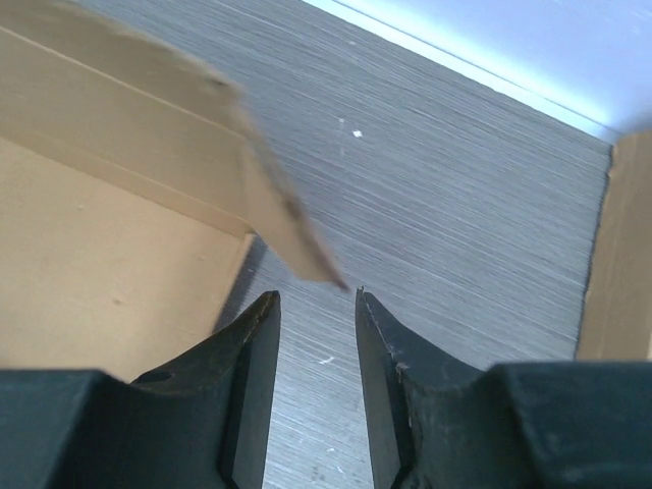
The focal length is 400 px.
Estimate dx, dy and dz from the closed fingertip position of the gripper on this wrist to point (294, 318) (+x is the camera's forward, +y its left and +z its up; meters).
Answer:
(0.198, 0.020, -0.042)

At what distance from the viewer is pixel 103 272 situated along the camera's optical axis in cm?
34.3

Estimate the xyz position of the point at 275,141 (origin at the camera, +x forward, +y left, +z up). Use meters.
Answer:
(0.373, 0.042, 0.101)

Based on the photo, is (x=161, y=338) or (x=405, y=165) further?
(x=405, y=165)

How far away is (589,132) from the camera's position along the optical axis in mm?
394

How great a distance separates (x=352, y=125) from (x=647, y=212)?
10.40 inches

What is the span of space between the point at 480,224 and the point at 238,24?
0.994 feet

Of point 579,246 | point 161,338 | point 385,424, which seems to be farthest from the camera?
point 579,246

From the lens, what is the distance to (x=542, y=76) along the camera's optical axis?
1.267ft

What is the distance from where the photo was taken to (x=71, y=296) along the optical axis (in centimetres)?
33.8

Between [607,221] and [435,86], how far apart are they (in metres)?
0.207

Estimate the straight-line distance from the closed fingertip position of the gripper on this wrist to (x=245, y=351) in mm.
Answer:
63

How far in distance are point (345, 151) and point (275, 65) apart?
0.359 feet

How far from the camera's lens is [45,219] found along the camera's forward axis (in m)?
0.348

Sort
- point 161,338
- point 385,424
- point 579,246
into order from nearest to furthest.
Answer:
point 385,424
point 161,338
point 579,246

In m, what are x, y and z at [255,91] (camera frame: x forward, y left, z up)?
(0.380, 0.062, 0.150)

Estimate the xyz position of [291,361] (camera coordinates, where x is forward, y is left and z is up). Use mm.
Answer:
(342, 25, -96)

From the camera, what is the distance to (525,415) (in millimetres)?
32

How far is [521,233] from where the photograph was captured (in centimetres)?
37.2

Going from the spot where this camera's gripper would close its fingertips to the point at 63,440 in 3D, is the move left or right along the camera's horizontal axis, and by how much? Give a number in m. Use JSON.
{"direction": "left", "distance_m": 0.019}

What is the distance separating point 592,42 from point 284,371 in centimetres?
38.1

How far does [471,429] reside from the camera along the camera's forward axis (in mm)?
42

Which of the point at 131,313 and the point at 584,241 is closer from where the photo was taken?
the point at 131,313

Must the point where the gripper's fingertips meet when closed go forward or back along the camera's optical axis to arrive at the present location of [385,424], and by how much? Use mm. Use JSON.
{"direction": "back", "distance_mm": 68}

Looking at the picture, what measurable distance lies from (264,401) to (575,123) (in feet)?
1.401

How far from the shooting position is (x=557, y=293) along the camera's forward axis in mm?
365
